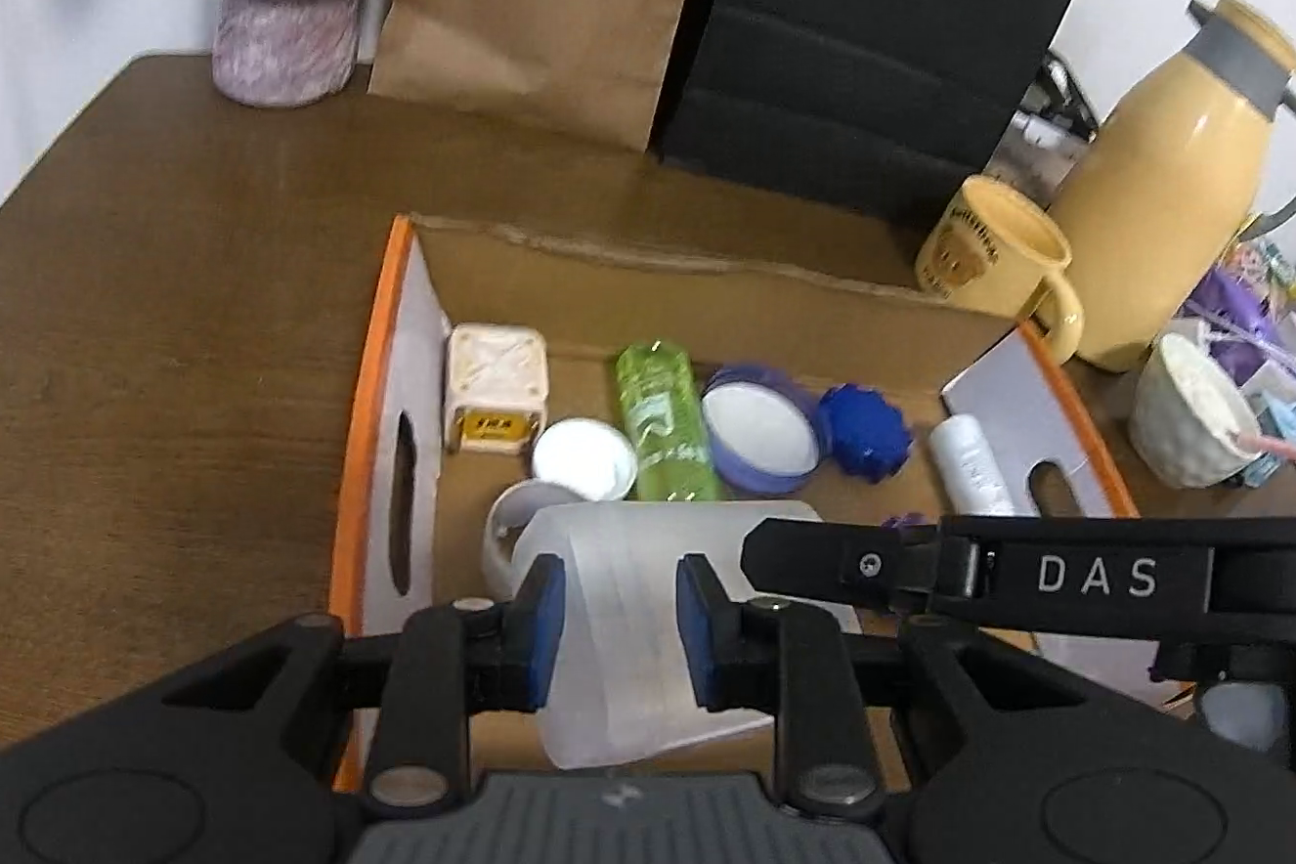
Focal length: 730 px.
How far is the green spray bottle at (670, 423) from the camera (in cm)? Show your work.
Real span: about 3.4 cm
Edge pixels: (624, 433), (703, 417)
Span in pixels = sqrt((703 - 624)^2 + (433 - 417)^2) = 81 px
Depth = focal length * real span / span in pixels = 730 * 3.4 / 81 = 30.6 cm
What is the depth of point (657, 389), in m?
0.310
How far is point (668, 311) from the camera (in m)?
0.336
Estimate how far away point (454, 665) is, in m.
0.083
